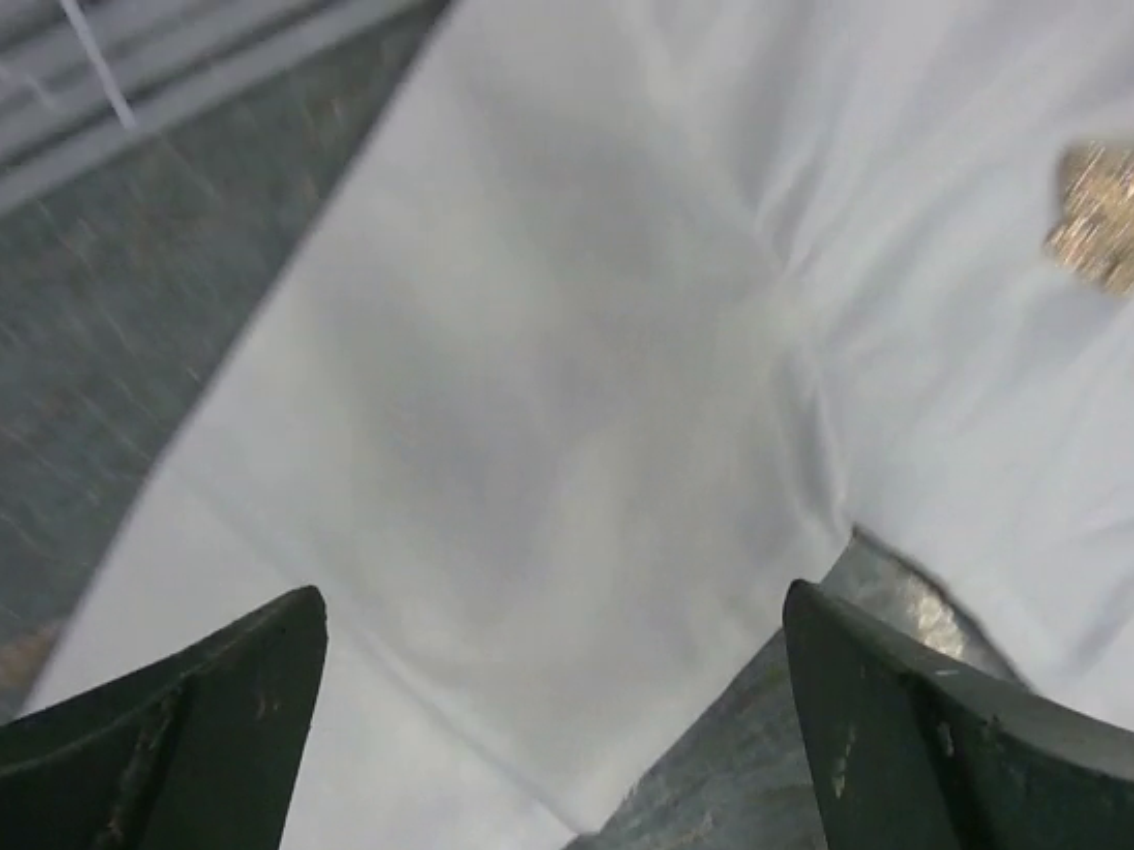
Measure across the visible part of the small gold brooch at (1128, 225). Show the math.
Physical span ≈ 4.0 cm
Endpoints: (1128, 147), (1128, 290)
Span in pixels = 290 − 147 = 143 px
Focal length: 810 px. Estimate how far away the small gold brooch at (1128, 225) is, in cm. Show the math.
Distance = focal length × physical span ÷ span in pixels = 810 × 4.0 ÷ 143 = 22.7 cm
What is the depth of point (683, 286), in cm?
23.7
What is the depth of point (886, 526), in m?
0.248
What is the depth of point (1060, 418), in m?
0.241
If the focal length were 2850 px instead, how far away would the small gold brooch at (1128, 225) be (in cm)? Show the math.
Distance = focal length × physical span ÷ span in pixels = 2850 × 4.0 ÷ 143 = 79.7 cm
